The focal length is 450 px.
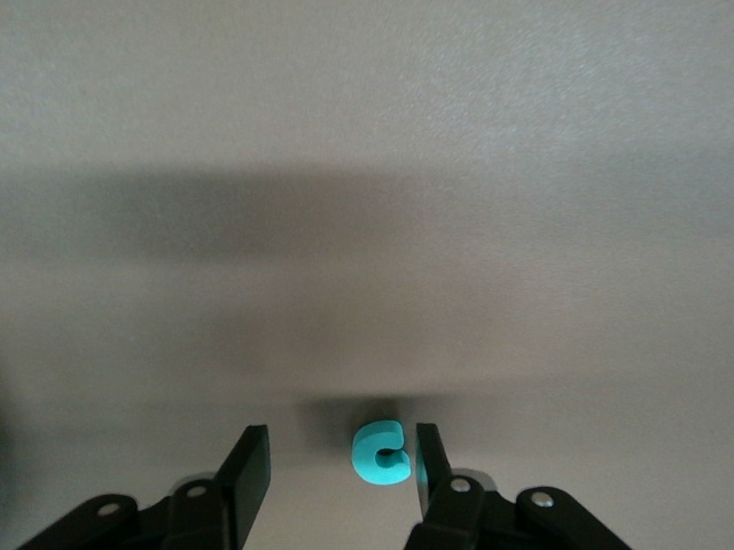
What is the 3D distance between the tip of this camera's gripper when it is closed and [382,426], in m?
0.02

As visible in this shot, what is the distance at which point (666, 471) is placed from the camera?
184 millimetres

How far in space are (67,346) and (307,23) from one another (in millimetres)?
143

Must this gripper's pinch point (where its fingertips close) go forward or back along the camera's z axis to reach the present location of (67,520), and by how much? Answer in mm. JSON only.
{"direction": "back", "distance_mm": 63}

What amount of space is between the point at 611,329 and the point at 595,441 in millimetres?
49

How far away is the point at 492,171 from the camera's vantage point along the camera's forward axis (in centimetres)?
14.8

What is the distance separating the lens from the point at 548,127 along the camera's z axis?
0.474ft

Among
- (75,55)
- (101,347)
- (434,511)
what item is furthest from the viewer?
(101,347)

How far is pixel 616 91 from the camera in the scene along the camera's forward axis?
0.14m

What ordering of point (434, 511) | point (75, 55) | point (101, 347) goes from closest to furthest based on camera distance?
1. point (434, 511)
2. point (75, 55)
3. point (101, 347)

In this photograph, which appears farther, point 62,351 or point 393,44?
point 62,351

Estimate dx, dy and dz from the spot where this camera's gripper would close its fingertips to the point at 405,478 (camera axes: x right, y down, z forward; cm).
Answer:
(2.4, 1.6, 1.0)

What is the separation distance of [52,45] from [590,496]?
0.26 m

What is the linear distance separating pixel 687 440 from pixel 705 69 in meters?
0.14

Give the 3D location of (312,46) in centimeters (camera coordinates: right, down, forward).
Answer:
(-1.8, -7.2, 13.7)

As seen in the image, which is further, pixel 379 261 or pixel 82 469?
pixel 82 469

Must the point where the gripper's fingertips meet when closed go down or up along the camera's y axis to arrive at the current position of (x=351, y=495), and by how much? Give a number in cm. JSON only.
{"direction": "down", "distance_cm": 2.8}

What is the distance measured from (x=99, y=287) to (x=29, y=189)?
0.127 ft

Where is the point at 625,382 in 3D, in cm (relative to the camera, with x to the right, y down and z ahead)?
(9.9, 4.0, 17.2)

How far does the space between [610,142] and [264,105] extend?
11.4 cm

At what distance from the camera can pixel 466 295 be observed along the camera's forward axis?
0.16 meters

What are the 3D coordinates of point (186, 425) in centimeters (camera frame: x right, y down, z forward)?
(-7.3, 5.8, 17.5)

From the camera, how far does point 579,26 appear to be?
0.14 m

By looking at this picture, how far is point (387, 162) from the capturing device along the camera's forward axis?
0.483ft

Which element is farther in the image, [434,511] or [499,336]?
[499,336]

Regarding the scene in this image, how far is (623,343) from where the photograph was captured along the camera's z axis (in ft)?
0.55

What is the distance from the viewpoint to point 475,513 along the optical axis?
10.3 centimetres
